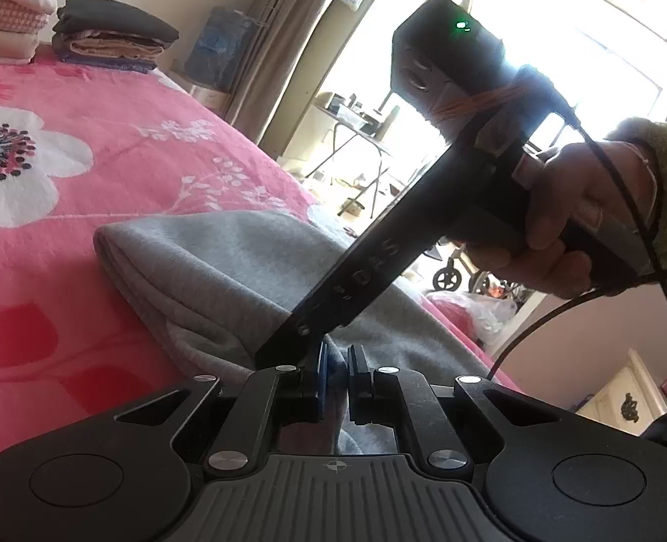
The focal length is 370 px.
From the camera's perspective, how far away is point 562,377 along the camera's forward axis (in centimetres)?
116.6

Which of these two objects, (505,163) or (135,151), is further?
(135,151)

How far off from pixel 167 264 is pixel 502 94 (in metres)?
0.20

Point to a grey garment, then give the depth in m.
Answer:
(237, 256), 0.296 m

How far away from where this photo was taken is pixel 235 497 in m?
0.05

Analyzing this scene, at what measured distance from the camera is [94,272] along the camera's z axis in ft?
0.74

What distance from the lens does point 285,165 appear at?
213.9 cm

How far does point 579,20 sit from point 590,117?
0.83m

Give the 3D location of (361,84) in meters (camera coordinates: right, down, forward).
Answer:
(0.170, -1.153, 2.097)

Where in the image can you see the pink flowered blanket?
(87, 161)

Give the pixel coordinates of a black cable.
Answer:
[660, 275]

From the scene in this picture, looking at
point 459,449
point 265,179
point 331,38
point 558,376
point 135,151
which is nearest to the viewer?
point 459,449

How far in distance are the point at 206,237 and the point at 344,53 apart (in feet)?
6.32

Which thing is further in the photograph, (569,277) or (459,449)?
(569,277)

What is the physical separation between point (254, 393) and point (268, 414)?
1.1cm

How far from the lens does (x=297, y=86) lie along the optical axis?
6.070ft

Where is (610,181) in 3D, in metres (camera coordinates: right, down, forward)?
(0.138, -0.044, 0.144)

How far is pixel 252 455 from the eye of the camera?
63 mm

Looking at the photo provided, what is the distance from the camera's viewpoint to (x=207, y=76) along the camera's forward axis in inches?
59.12

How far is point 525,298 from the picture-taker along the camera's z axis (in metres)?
1.56
